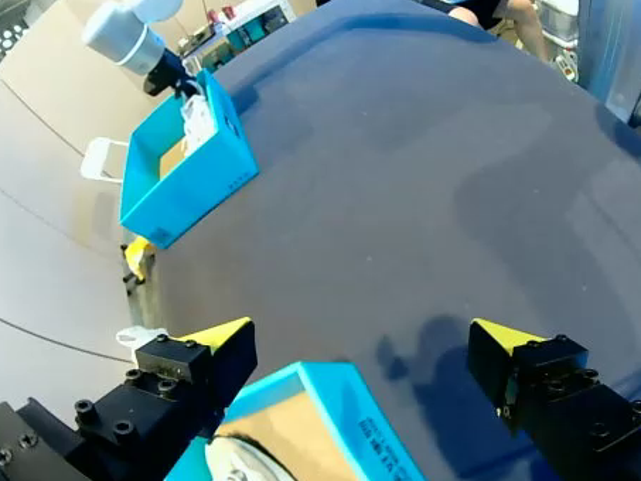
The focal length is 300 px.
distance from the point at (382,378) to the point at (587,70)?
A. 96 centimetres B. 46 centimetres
A. 96 centimetres
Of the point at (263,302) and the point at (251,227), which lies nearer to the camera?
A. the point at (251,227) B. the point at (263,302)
B. the point at (263,302)
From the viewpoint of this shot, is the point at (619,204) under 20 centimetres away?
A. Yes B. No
B. No
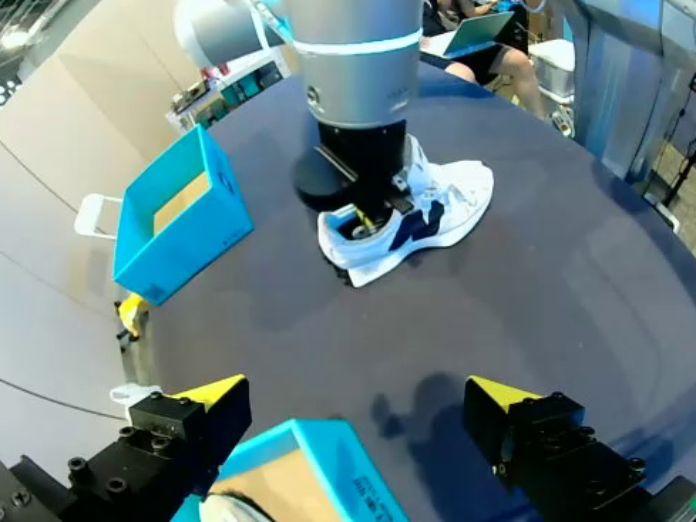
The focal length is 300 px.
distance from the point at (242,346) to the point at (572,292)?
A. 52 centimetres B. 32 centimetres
A. 52 centimetres
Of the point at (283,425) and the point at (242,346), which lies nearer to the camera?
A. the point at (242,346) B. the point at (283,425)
B. the point at (283,425)
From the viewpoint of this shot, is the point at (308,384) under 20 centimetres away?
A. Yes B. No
B. No
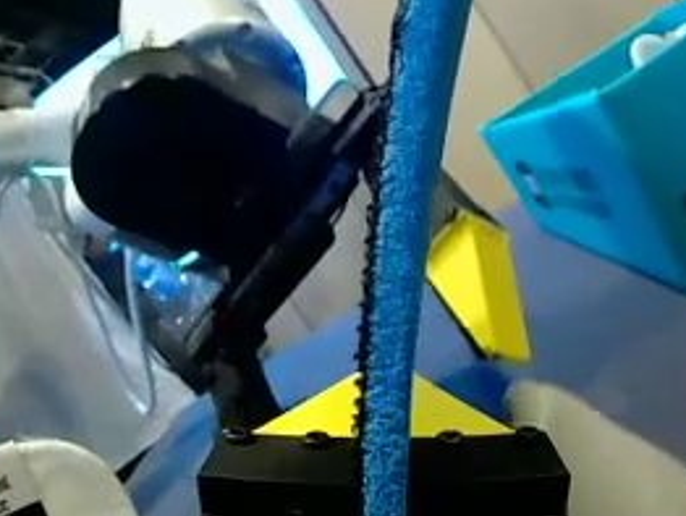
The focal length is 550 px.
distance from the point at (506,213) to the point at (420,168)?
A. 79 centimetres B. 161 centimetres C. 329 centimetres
A. 79 centimetres
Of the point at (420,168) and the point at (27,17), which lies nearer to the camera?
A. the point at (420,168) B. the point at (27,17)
A. the point at (420,168)
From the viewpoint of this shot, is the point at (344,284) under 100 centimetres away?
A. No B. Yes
A. No
